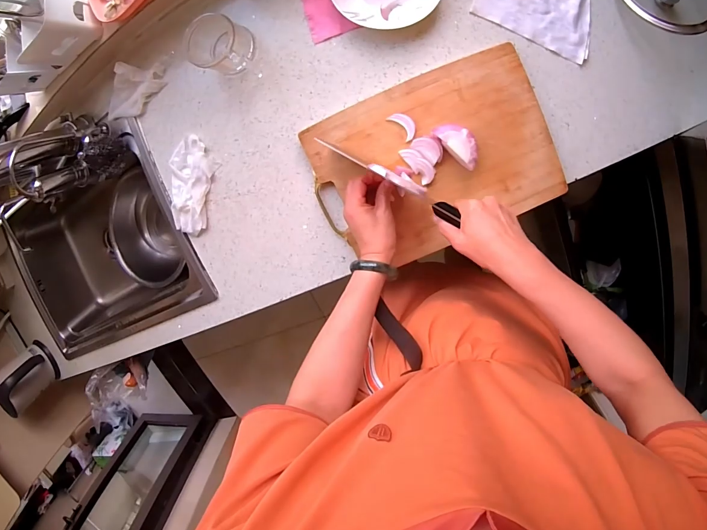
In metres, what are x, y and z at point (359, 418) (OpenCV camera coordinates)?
(0.002, 0.134, 0.306)

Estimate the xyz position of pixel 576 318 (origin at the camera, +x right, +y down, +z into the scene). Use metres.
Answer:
(0.242, 0.065, 0.354)

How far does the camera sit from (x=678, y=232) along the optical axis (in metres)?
0.569

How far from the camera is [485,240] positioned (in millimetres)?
410

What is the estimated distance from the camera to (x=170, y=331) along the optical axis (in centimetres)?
72.6

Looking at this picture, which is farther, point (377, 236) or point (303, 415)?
point (377, 236)

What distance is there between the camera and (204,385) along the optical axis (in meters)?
1.909

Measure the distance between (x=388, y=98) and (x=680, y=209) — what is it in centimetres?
63.3

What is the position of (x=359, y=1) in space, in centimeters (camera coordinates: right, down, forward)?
(-0.2, -38.4, 44.8)

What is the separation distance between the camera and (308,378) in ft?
1.425

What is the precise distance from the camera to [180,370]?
1870 millimetres

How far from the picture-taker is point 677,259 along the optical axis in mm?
608

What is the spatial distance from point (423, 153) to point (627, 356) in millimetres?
384

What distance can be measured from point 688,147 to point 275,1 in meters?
0.774

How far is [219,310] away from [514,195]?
565 mm

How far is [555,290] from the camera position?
37.1 cm

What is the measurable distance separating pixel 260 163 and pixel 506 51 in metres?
0.423

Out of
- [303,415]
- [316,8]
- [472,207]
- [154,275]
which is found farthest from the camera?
[154,275]

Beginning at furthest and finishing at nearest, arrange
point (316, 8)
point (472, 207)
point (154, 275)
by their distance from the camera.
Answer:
point (154, 275) > point (316, 8) > point (472, 207)

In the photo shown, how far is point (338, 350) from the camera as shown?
44.7 cm

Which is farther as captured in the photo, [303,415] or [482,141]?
[482,141]

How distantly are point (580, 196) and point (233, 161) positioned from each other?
102.6 cm

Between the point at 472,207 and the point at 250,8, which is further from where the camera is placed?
the point at 250,8
